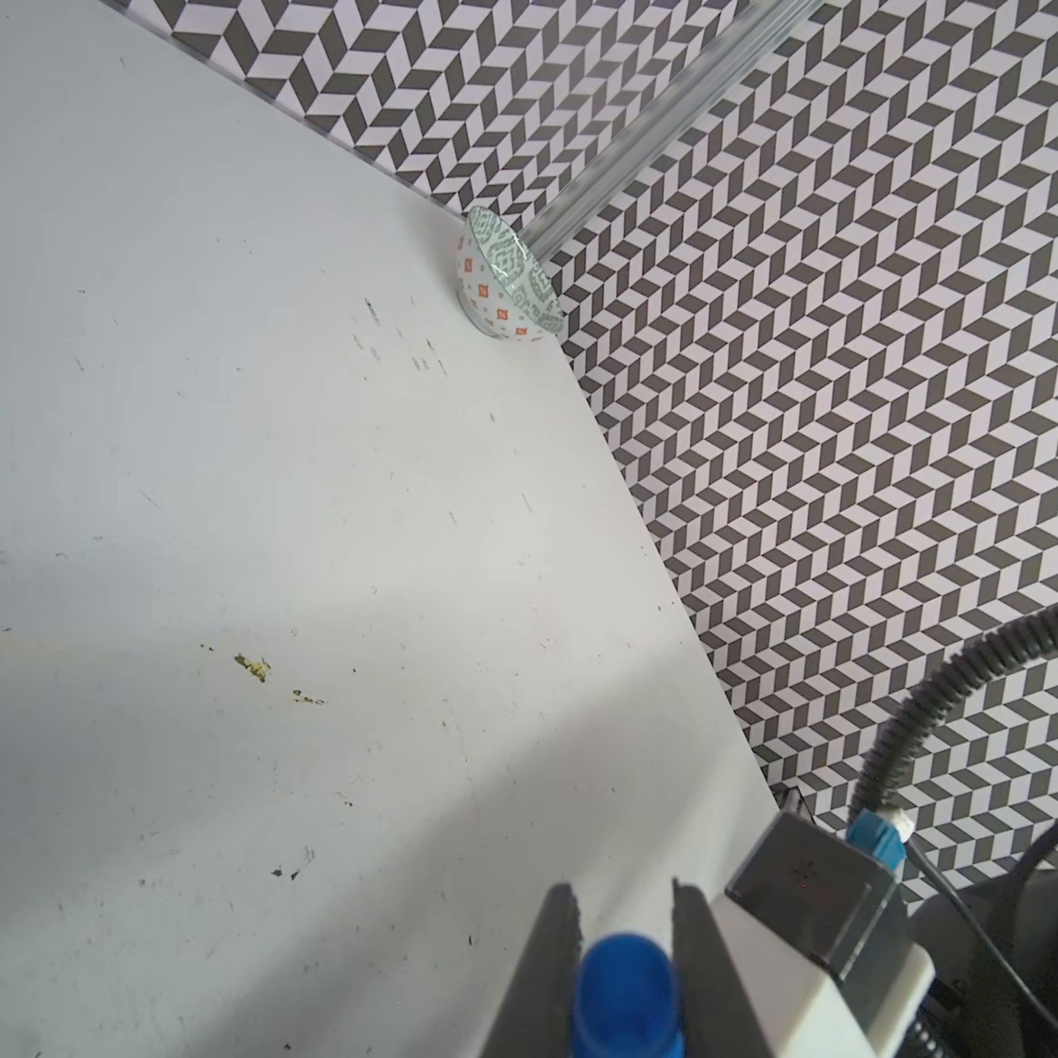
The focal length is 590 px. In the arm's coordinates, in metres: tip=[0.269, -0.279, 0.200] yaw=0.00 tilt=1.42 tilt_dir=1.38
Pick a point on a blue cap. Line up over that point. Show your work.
Blue cap: at (626, 1016)
Going straight down, the gripper lands: below the image
Offset right in the image ≈ -0.008 m
Offset up in the image ≈ -0.019 m, ignoring height (the point only appears above the landing spot because of the viewpoint)
Image right, in the arm's axes = (cos(yaw), sin(yaw)) = (cos(0.00), sin(0.00)) = (1.000, 0.000)
Image up, in the arm's axes = (-sin(yaw), cos(yaw)) = (0.000, 1.000)
Move = offset right * image right + offset up * image up = -0.008 * (1.000, 0.000) + (-0.019) * (0.000, 1.000) = (-0.008, -0.019) m
Goal = tip + move = (0.269, -0.279) + (-0.008, -0.019) = (0.261, -0.298) m
Length of the move = sqrt((-0.008)^2 + (-0.019)^2) = 0.021 m
Lined up before the move (within 0.02 m)? 0.021 >= 0.02, so no
